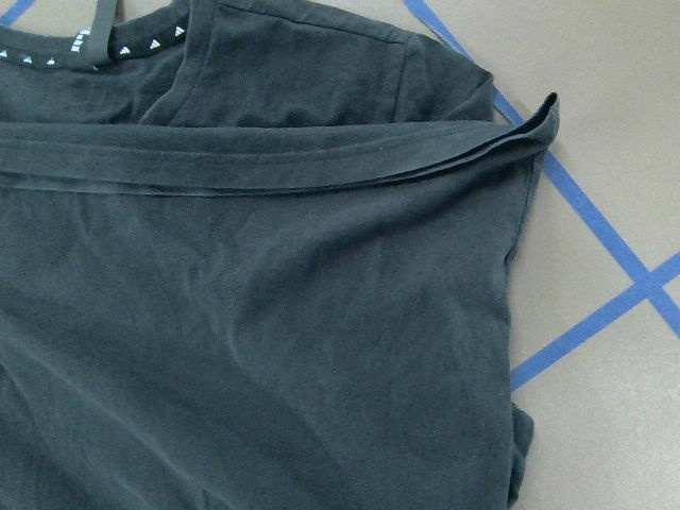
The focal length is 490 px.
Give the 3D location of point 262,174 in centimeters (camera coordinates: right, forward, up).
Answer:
(-4.9, 30.5, 4.9)

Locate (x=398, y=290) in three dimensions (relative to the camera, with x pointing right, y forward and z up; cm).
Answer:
(3.4, 29.1, -2.2)

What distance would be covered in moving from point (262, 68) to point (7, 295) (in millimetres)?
226

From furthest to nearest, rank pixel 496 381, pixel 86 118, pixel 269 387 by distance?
pixel 86 118 → pixel 269 387 → pixel 496 381

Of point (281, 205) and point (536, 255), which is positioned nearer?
point (536, 255)

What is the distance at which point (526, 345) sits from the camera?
28.1cm

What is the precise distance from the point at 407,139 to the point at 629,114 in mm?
125

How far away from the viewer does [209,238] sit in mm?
312

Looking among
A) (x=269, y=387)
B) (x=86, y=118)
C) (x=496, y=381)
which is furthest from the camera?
(x=86, y=118)

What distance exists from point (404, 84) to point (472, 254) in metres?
0.110

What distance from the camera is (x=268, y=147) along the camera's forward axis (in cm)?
30.2

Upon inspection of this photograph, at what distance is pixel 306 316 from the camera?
0.975 feet

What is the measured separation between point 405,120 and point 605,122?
0.112 m

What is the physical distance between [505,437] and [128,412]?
0.741 feet

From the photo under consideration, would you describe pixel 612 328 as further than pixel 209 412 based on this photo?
No

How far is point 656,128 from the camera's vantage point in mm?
273

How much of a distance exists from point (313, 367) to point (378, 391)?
4.2 cm

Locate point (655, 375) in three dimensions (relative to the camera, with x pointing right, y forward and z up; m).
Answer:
(0.172, 0.268, -0.067)

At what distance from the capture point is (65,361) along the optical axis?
0.316 metres

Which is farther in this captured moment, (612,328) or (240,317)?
(240,317)

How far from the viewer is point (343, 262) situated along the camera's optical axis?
294mm

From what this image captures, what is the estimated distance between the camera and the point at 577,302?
277 millimetres

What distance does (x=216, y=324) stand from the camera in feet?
1.024
